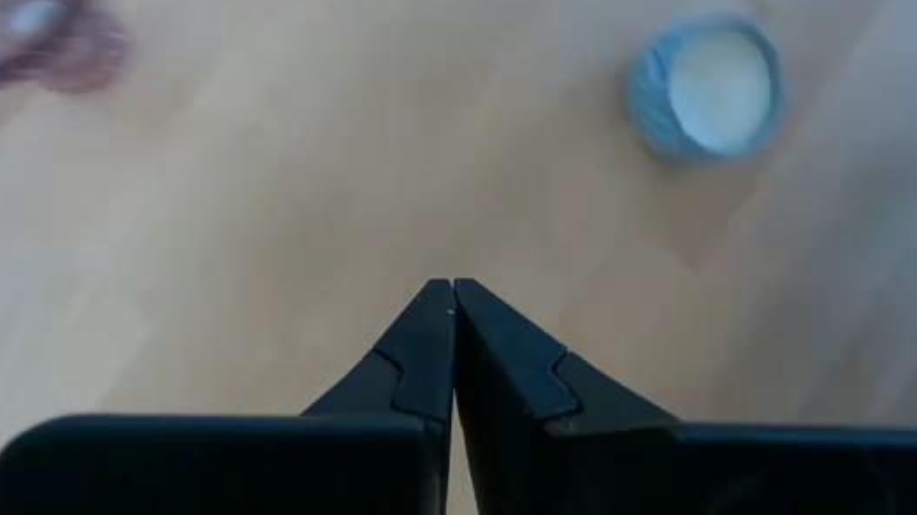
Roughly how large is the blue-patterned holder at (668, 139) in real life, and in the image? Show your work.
Physical size ≈ 6.7 cm
Opposite edges: (630, 106), (783, 75)
Size in pixels = √((783 − 630)² + (106 − 75)²) = 156 px
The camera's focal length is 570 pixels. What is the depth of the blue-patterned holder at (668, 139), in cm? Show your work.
Depth = focal length × physical size / size in pixels = 570 × 6.7 / 156 = 24.5 cm
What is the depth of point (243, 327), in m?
0.24
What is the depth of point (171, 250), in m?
0.23
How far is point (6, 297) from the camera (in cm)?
22.2
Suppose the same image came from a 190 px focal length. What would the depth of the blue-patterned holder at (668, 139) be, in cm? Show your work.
Depth = focal length × physical size / size in pixels = 190 × 6.7 / 156 = 8.2 cm
